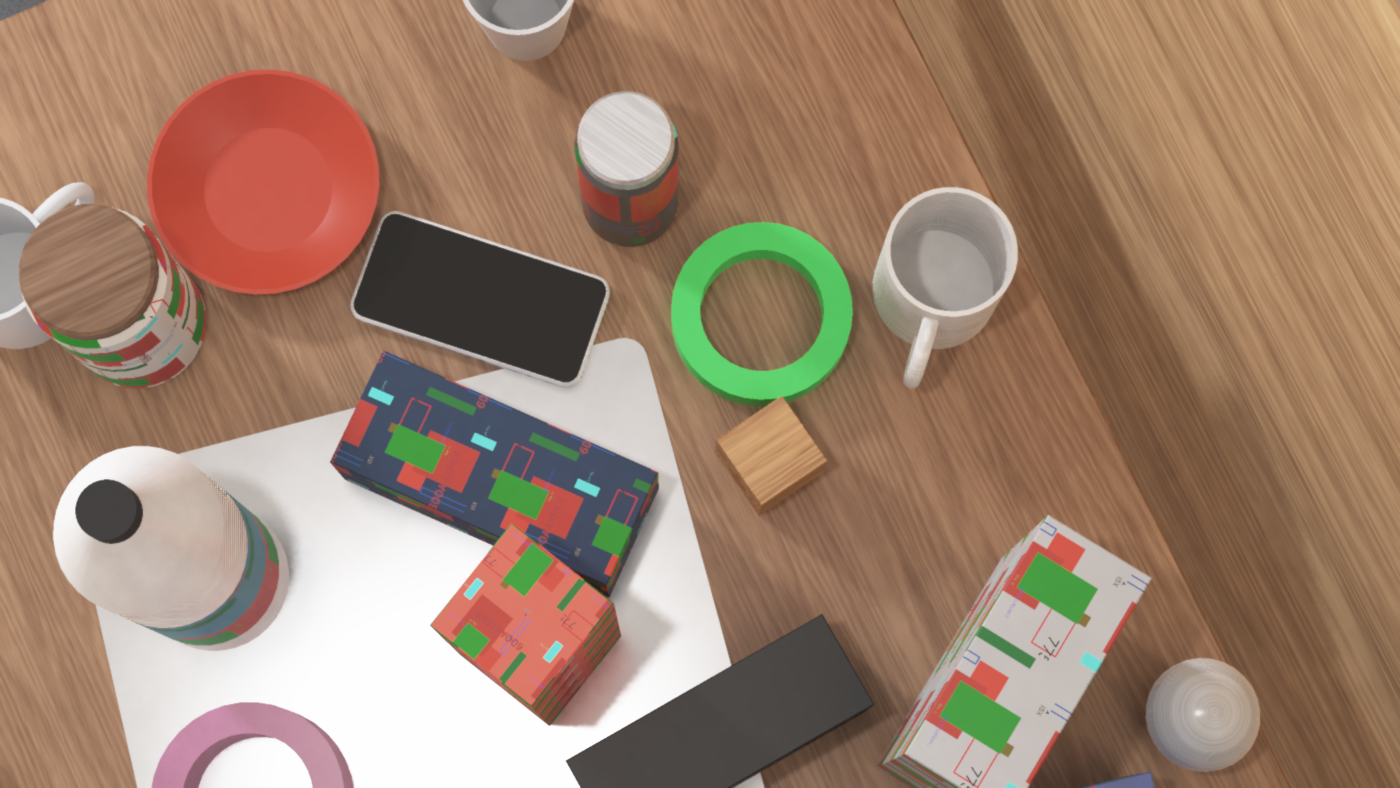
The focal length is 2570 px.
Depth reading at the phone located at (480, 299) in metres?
1.59
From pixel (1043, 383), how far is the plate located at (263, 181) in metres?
0.50
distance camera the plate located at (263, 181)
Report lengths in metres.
1.61
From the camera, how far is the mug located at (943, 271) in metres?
1.60
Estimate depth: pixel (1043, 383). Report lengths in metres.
1.59
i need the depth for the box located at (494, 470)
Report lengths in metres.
1.51
